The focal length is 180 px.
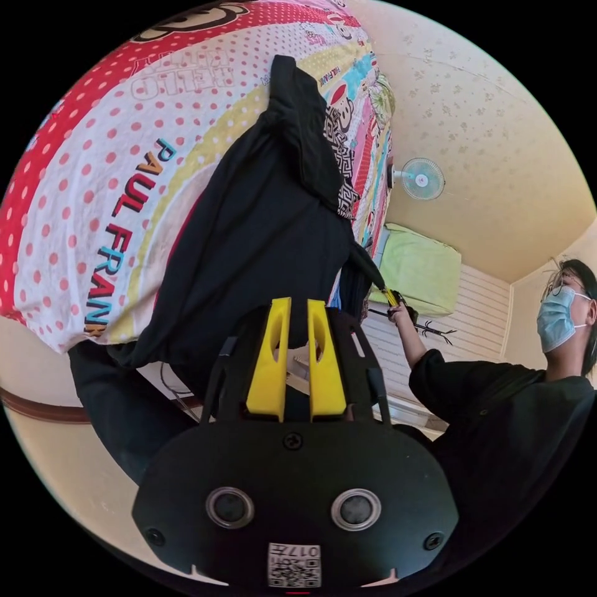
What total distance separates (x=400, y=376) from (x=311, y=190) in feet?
9.813

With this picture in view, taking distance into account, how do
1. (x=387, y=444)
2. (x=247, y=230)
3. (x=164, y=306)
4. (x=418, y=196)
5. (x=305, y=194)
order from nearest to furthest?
(x=387, y=444) < (x=164, y=306) < (x=247, y=230) < (x=305, y=194) < (x=418, y=196)

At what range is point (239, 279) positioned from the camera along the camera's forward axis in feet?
0.801

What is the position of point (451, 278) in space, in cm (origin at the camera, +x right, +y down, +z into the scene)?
(221.1, -40.0, 204.9)

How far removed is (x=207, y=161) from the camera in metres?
0.145

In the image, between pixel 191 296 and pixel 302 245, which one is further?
pixel 302 245

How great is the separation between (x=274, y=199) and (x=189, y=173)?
6.08 inches

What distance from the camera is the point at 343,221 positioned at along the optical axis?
0.543 m

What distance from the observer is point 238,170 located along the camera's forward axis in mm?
178

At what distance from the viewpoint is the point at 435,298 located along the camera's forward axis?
83.03 inches

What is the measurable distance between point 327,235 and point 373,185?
0.709 meters

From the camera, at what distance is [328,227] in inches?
18.55

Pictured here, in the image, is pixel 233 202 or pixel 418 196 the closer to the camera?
pixel 233 202

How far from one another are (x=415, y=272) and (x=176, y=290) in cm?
268.8

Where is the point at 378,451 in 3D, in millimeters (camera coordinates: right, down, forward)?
(25, 48, 43)

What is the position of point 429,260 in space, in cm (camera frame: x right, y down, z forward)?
(184.6, -65.4, 212.5)

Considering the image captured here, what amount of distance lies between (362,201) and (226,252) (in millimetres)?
768

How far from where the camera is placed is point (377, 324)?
269.0 cm

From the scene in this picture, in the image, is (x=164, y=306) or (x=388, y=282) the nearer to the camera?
(x=164, y=306)

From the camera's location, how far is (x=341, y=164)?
1.417 feet

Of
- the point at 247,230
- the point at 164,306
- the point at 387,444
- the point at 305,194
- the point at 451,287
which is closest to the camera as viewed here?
the point at 387,444

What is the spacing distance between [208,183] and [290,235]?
0.643ft

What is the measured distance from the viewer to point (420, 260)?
215.3cm
